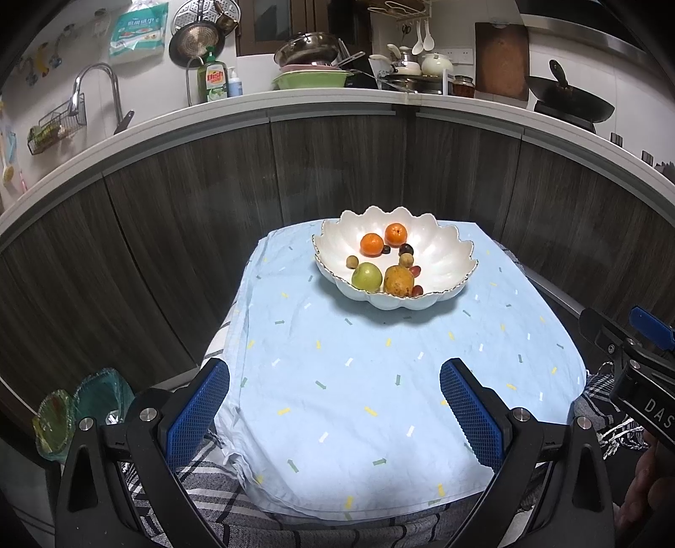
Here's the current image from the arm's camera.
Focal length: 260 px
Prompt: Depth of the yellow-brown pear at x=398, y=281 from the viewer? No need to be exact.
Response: About 39 cm

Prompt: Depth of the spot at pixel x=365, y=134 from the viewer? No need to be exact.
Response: About 64 cm

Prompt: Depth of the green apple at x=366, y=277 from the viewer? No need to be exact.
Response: About 39 cm

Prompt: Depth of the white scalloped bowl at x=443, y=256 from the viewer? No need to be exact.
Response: About 47 cm

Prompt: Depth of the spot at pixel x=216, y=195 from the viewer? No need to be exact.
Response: About 53 cm

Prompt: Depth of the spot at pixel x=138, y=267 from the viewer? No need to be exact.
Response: About 49 cm

